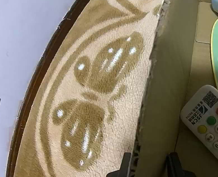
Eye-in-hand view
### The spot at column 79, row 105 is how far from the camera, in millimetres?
about 243 millimetres

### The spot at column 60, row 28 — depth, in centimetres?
about 107.1 centimetres

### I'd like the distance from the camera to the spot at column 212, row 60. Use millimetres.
about 150 millimetres

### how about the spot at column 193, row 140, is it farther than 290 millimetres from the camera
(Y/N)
N

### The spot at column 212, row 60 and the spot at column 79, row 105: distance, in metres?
about 0.180 metres

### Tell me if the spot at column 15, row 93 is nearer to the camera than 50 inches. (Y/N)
Y

